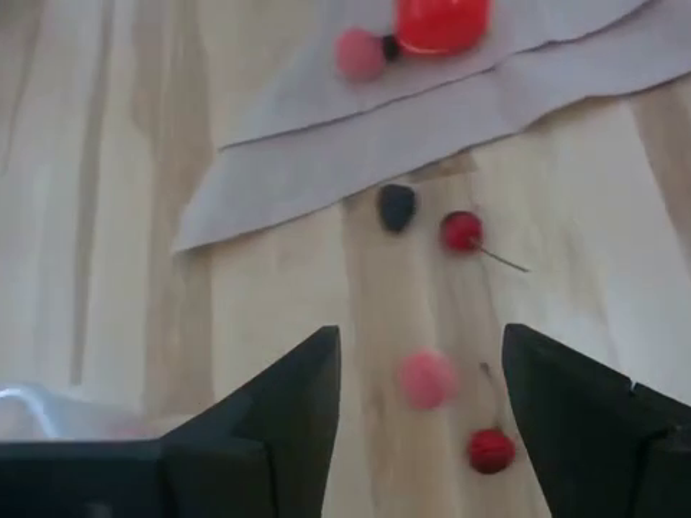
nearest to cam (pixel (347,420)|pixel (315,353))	pixel (315,353)
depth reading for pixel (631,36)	265 mm
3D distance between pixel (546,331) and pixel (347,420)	115 mm
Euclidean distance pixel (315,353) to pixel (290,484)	27 mm
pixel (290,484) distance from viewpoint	66 mm
